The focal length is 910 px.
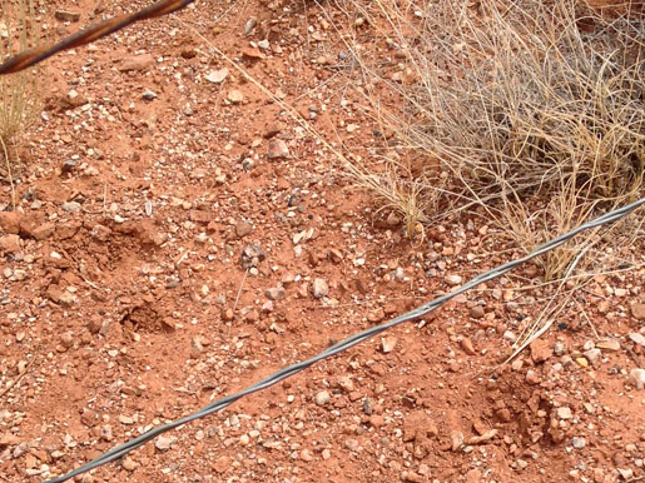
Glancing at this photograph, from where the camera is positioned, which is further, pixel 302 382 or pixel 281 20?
pixel 281 20

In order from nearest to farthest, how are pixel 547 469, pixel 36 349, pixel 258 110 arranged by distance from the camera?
pixel 547 469 < pixel 36 349 < pixel 258 110

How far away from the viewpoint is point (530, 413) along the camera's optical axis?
2442 millimetres

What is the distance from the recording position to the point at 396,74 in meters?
3.30

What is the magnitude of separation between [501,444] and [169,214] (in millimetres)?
1332

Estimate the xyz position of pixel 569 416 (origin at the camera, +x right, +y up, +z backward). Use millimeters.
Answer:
(658, -467, -2399)

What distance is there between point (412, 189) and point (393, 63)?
0.69 meters

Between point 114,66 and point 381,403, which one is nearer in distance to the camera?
point 381,403

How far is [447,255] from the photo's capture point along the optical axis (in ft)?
9.28

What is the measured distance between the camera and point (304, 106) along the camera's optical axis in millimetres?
3275

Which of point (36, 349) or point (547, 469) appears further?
point (36, 349)

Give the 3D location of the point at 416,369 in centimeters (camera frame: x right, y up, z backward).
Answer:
(27, -37, -259)

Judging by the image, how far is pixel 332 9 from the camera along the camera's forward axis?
11.7ft

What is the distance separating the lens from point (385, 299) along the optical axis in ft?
9.07

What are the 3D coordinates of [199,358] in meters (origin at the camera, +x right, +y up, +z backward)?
(-0.36, -0.35, -2.73)

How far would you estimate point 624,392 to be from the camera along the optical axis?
2.43 metres

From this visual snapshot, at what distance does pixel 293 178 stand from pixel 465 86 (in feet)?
2.18

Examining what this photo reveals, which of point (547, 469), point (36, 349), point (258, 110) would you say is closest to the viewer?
point (547, 469)

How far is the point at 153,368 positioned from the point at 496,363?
1000 millimetres

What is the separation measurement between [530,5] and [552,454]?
176cm

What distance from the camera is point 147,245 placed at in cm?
300

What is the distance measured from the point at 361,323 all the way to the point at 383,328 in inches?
31.4

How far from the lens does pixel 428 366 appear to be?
259cm
